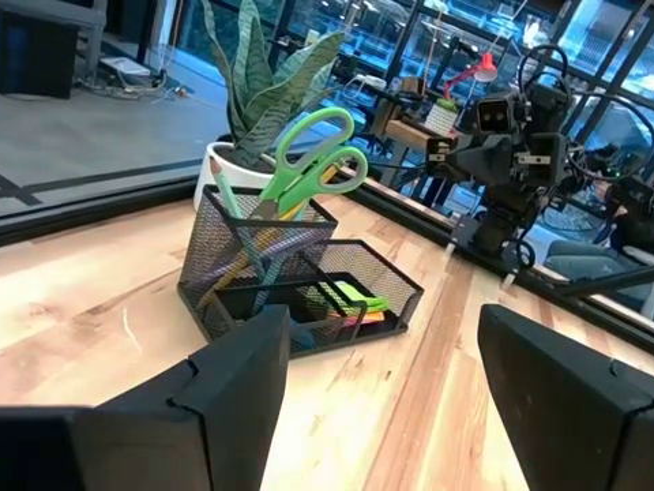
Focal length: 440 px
### sideways move needed to align with the green-handled scissors at pixel 297,183?
Left: 5.4 centimeters

### what depth is the green-handled scissors at pixel 297,183 at
Approximately 38.2 centimeters

